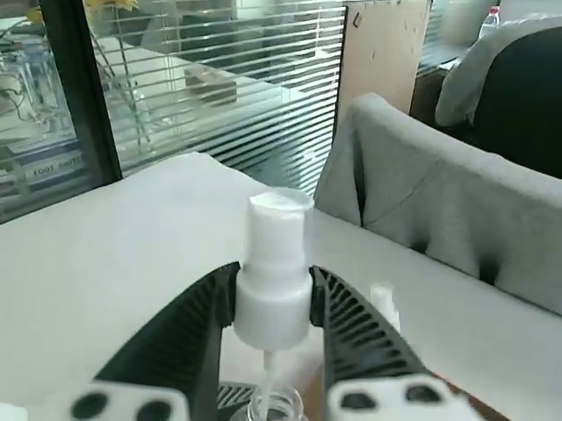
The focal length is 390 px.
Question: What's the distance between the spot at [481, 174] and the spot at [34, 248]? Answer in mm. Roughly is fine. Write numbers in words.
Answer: five hundred seventy-three millimetres

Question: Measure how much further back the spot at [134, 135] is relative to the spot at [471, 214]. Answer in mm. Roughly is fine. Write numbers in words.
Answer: two hundred ninety-six millimetres

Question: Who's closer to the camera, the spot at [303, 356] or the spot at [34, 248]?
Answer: the spot at [303, 356]

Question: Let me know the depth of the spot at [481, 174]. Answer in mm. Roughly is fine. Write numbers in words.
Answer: four hundred thirty-one millimetres

